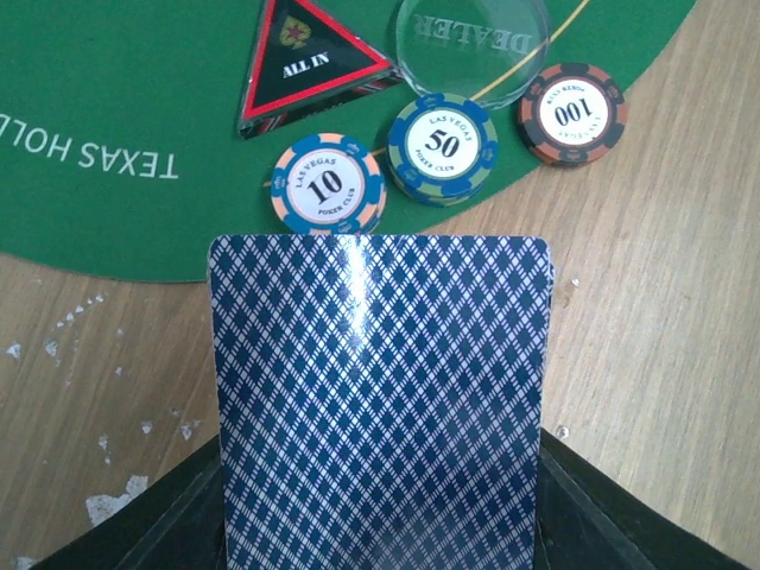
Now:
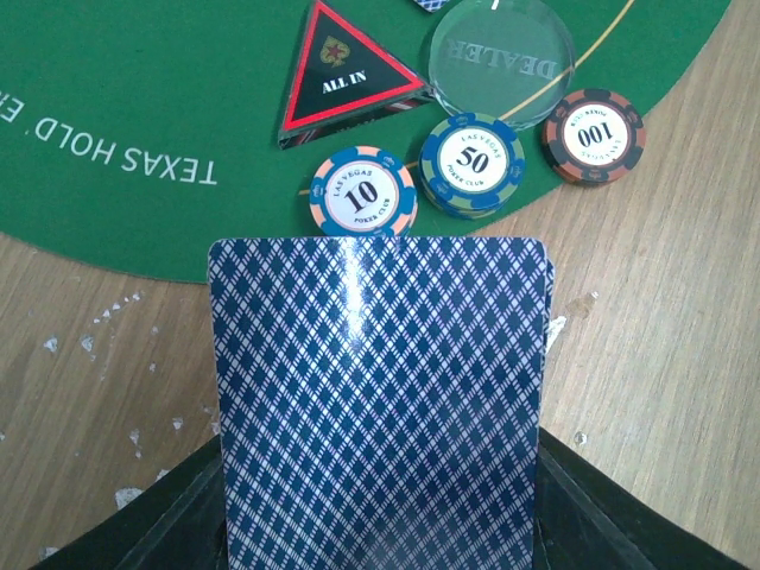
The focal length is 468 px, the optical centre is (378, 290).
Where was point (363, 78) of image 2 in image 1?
[326, 61]
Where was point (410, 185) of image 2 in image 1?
[376, 173]
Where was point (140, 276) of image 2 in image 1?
[103, 276]
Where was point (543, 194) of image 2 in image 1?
[519, 177]
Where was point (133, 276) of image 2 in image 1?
[95, 277]
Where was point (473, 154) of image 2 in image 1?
[442, 138]
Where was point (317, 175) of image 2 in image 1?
[278, 165]
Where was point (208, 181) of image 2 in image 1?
[169, 175]
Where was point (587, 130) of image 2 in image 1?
[564, 107]
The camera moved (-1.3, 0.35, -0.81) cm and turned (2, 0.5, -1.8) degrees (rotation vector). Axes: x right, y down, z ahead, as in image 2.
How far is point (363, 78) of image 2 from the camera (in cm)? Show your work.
In image 1: (326, 61)
Lens distortion: small
With the camera's turn undone = (326, 61) rotated by (-2, -0.5, 1.8) degrees = (330, 79)
Disparity in x = 330 - 363 = -33 px
Pixels from centre = 330 - 378 = -48 px
Depth = (focal length * move right - pixels from centre * move ahead) / disparity = (468 * (-1.3) - (-48) * (-0.81)) / (-33) = (-608.4 - 38.88) / (-33) = -647.28 / (-33) = 19.6 cm
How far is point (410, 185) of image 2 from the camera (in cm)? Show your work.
In image 1: (376, 173)
Lens distortion: small
With the camera's turn undone = (376, 173) rotated by (-2, -0.5, 1.8) degrees = (375, 190)
Disparity in x = 375 - 410 = -35 px
Pixels from centre = 375 - 378 = -3 px
Depth = (focal length * move right - pixels from centre * move ahead) / disparity = (468 * (-1.3) - (-3) * (-0.81)) / (-35) = (-608.4 - 2.43) / (-35) = -610.83 / (-35) = 17.5 cm
